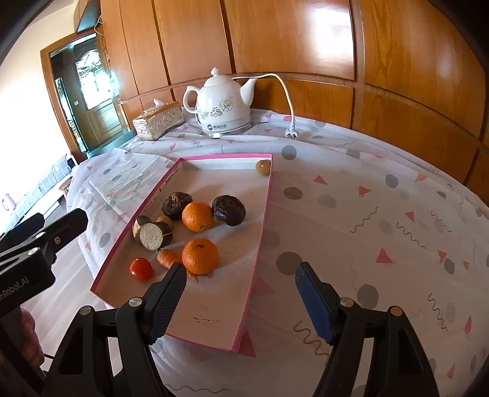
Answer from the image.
| the dark brown fruit at pixel x=228, y=208 vs the orange at pixel x=199, y=254 farther | the dark brown fruit |
| the dark brown fruit at pixel x=228, y=208 width across | 44 millimeters |
| the pink-edged tray at pixel x=209, y=316 distance to camera | 165 millimeters |
